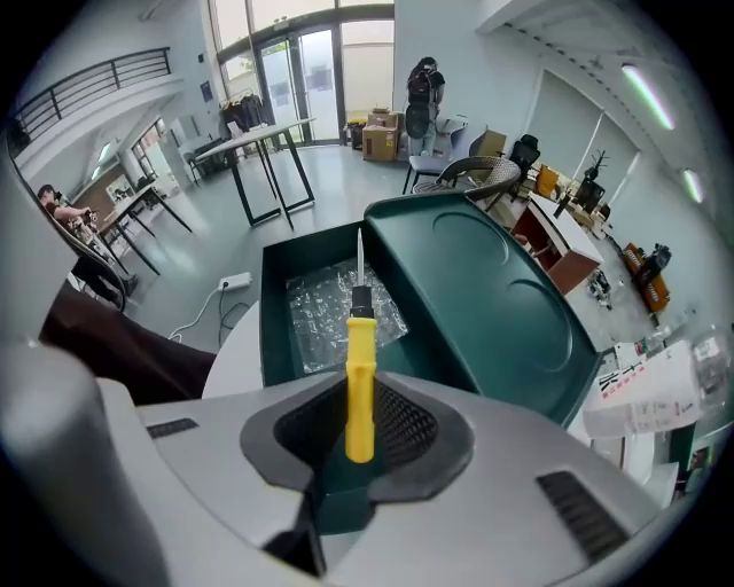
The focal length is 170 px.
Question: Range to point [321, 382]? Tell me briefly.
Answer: Point [321, 382] is at a depth of 9 centimeters.

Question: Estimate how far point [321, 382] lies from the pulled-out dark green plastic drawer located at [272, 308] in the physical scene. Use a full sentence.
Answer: From the pulled-out dark green plastic drawer located at [272, 308] to point [321, 382] it is 10 centimeters.

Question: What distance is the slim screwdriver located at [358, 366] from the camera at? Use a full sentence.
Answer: By my estimate, the slim screwdriver located at [358, 366] is 9 centimeters from the camera.

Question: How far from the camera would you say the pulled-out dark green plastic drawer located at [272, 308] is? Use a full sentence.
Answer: In this image, the depth of the pulled-out dark green plastic drawer located at [272, 308] is roughly 15 centimeters.

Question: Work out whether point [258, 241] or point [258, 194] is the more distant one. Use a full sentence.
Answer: Of point [258, 241] and point [258, 194], the one with the larger depth is point [258, 194].

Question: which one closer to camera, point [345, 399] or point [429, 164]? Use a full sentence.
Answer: Of point [345, 399] and point [429, 164], the one in front from the camera's view is point [345, 399].

